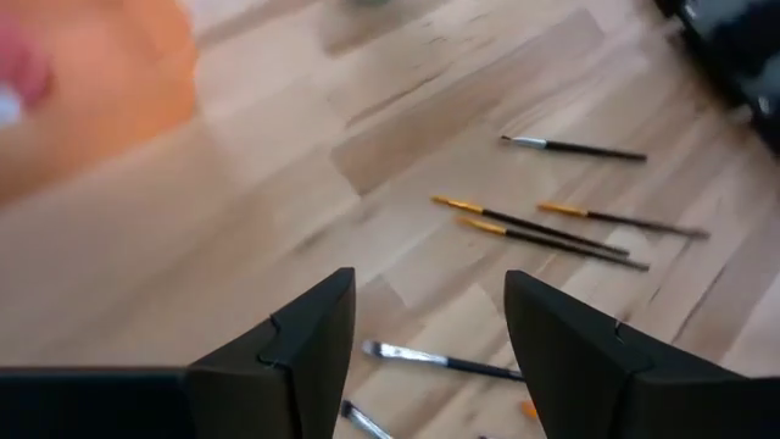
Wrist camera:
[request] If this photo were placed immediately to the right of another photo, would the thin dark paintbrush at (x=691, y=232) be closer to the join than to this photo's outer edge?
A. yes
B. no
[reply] B
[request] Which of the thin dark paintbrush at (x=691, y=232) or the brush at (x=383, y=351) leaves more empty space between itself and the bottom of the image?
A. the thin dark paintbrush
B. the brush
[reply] A
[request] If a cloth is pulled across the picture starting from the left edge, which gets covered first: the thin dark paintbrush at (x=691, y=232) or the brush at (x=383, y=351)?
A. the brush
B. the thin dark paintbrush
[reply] A
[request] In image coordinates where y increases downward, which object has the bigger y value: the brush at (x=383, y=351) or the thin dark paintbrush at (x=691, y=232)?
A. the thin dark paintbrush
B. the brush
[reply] B
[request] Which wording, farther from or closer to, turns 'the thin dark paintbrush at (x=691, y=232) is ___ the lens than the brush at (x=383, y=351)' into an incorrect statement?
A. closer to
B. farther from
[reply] A
